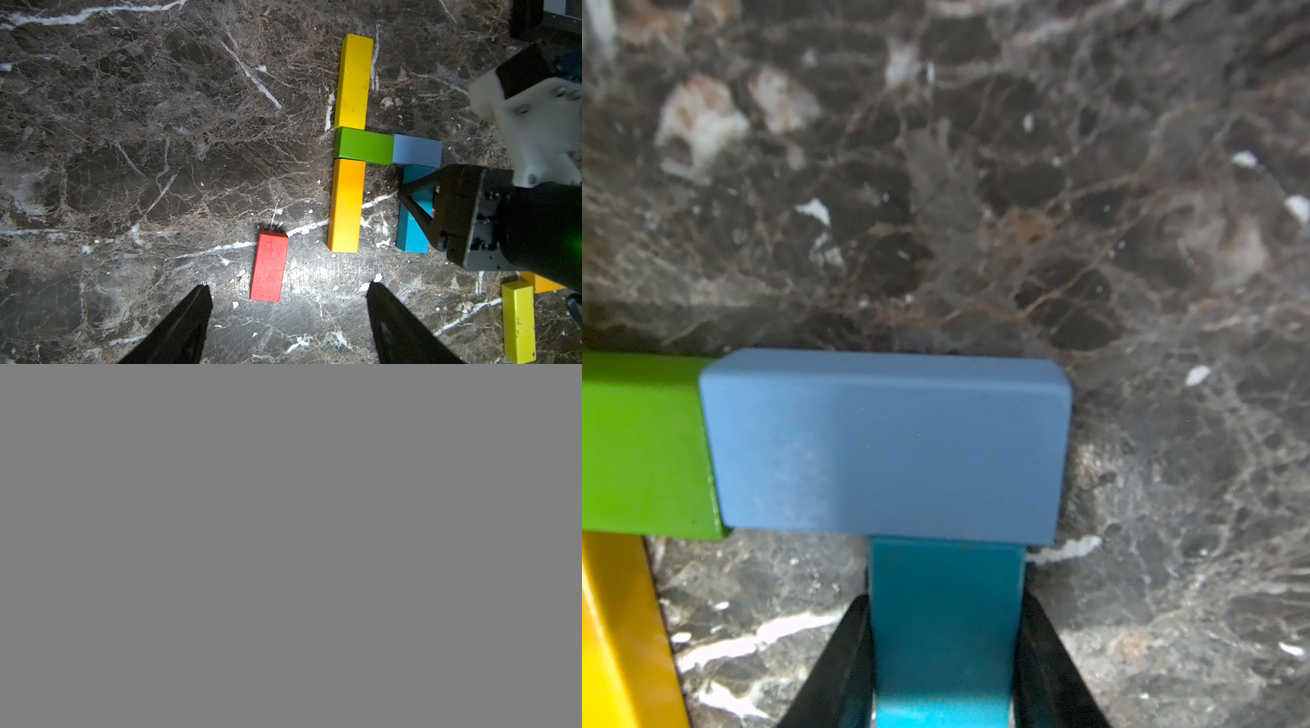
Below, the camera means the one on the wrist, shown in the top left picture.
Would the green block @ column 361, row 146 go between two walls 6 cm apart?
yes
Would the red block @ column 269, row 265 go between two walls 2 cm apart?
no
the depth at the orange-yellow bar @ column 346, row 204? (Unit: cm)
It's 21.2 cm away.
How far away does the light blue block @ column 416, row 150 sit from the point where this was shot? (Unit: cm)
Its depth is about 22.4 cm.
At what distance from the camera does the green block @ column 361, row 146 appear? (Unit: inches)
It's roughly 8.4 in from the lens.
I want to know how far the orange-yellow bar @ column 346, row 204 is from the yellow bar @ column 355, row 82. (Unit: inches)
About 4.7 in.
